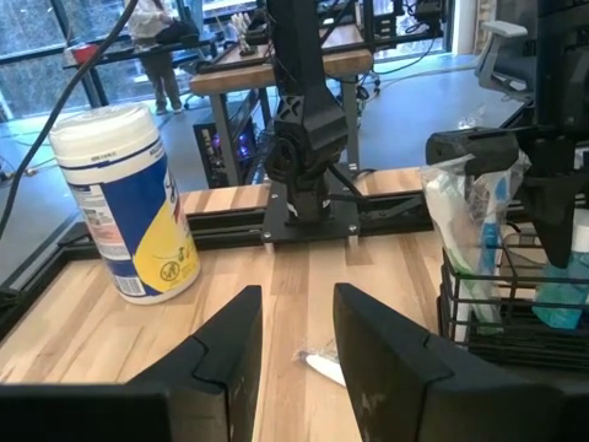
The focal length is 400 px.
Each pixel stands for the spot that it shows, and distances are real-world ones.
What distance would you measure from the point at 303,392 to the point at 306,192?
0.237 meters

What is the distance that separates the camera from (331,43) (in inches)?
72.50

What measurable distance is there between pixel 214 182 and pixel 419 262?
2.183 m

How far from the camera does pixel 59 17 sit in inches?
167.94

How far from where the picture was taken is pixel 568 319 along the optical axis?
30.0 cm

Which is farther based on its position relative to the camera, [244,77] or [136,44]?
[136,44]

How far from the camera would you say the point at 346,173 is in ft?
2.062

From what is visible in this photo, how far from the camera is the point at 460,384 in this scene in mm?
58

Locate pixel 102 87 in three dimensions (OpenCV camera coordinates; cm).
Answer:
(-220.4, -152.7, 439.4)

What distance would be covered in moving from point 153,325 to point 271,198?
9.87 inches

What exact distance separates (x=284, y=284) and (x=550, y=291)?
257 millimetres

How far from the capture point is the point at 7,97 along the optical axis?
15.515 feet

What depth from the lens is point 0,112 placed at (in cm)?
471.6

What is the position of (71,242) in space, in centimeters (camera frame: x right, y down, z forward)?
(-33.5, 3.2, 57.1)

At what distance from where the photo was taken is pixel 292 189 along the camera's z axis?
0.490m

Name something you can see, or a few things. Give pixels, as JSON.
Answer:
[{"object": "black wire rack", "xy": [457, 312]}]

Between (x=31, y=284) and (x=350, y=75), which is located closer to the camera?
(x=31, y=284)

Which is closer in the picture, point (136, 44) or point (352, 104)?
point (352, 104)
